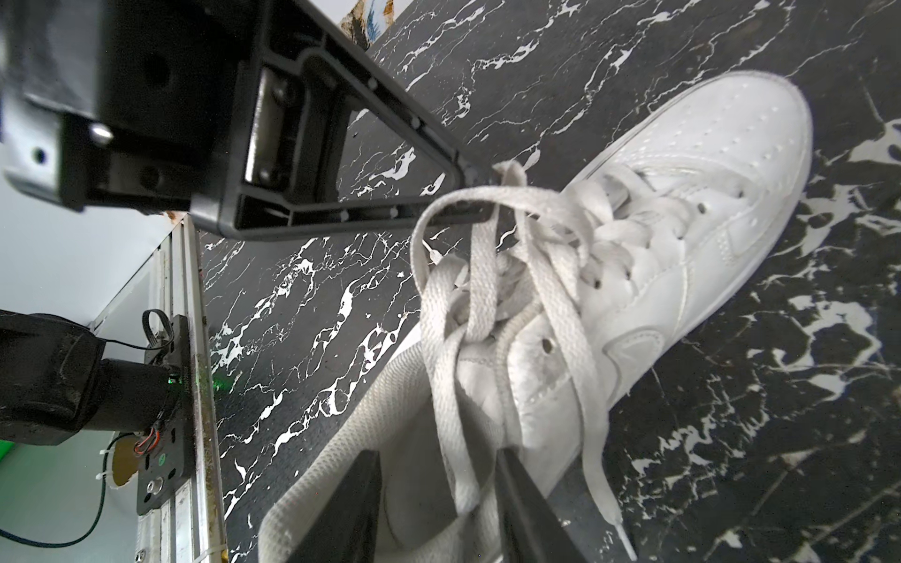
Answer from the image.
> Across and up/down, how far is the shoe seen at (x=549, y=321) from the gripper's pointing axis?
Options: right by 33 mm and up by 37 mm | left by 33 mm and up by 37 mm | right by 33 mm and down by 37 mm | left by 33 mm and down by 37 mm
right by 33 mm and up by 37 mm
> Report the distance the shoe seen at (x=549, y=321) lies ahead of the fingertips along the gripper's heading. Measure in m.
0.017 m
